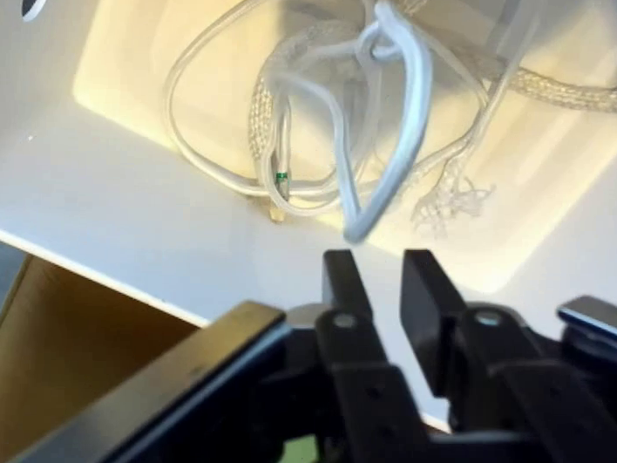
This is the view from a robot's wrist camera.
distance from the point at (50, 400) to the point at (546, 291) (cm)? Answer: Close to 33.8 cm.
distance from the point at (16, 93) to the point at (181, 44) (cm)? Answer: Close to 11.7 cm.
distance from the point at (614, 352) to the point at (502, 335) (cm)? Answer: Close to 2.1 cm.
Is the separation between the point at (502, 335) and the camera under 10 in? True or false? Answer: True.
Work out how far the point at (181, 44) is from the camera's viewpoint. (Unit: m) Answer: Approximately 0.419 m.
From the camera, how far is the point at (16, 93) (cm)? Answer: It's about 34.4 cm away.
